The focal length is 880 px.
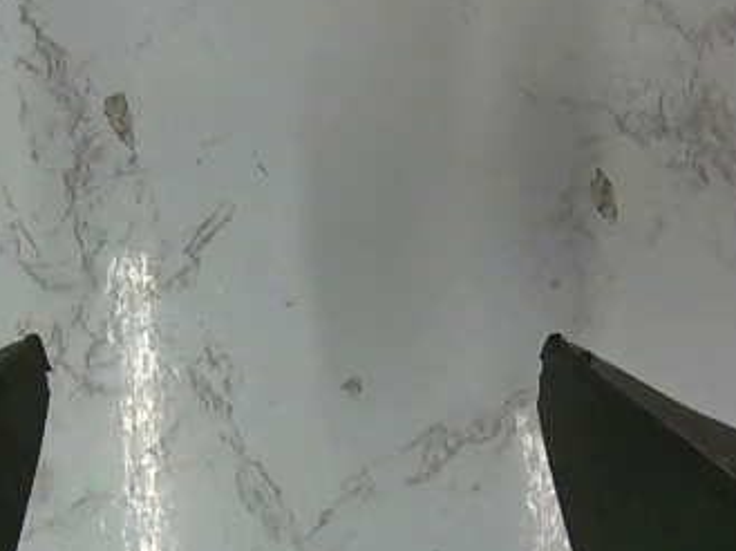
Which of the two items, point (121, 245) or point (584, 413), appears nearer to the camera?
point (584, 413)

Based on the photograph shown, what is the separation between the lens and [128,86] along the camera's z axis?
23.1 cm

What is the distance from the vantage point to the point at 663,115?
221mm

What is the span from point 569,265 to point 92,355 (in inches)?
5.14

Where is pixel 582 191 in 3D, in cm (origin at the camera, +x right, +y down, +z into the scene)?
(5.4, -2.1, 22.5)

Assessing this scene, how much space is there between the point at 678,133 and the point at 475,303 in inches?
2.58

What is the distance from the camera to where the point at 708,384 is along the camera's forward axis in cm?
22.8

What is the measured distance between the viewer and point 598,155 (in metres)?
0.223

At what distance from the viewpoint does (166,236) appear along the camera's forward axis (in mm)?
234

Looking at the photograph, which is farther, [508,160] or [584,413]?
[508,160]

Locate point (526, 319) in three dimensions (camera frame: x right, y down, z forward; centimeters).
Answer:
(4.0, 1.1, 22.9)

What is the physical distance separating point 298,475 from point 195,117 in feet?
0.330

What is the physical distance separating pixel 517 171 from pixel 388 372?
6.2cm

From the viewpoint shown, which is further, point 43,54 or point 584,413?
point 43,54

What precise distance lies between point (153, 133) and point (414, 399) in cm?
10.0

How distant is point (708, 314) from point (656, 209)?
29 millimetres

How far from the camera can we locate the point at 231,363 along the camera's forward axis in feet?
0.777

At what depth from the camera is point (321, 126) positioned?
0.747 ft

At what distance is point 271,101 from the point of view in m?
0.228

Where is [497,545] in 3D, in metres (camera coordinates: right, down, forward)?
(0.034, 0.071, 0.236)

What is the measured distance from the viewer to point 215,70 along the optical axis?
22.8 cm
